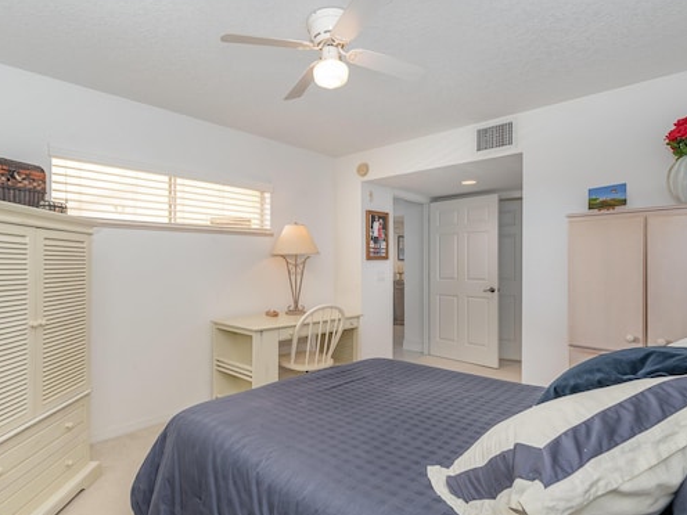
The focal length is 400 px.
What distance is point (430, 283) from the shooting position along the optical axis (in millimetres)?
5140

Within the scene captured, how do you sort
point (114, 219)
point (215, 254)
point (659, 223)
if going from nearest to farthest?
point (659, 223)
point (114, 219)
point (215, 254)

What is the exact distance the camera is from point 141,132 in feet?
9.20

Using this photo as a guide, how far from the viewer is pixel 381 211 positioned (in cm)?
439

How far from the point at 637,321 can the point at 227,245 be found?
2827mm

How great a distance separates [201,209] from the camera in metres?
3.22

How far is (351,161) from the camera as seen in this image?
4.21 metres

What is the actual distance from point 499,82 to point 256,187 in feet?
6.74

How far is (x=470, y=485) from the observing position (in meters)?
0.89

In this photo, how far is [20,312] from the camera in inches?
65.9

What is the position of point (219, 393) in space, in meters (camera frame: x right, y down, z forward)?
(-1.00, 1.09, 3.11)

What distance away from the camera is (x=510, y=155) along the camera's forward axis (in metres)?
3.24

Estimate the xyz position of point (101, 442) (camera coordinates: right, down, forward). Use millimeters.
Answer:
(-1612, 1229, 2526)

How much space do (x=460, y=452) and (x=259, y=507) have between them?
1.92 ft

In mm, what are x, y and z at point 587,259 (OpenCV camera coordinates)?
(1428, 14, 2443)

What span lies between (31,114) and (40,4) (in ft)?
2.82

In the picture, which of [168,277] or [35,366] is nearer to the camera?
[35,366]

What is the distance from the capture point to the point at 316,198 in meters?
4.12

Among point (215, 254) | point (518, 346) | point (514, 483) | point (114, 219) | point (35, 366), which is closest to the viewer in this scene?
point (514, 483)

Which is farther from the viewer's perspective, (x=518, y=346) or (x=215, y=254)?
(x=518, y=346)

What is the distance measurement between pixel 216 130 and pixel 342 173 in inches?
57.6

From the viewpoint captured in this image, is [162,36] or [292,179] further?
[292,179]

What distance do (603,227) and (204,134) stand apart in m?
2.86
